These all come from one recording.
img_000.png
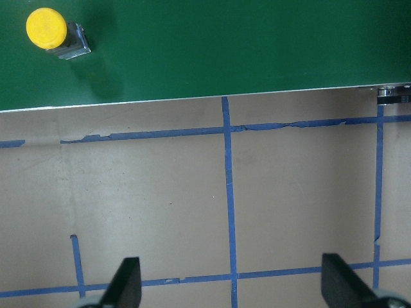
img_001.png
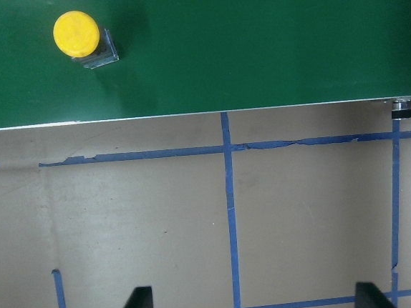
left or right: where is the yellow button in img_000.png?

Left.

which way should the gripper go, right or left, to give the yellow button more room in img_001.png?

Right.

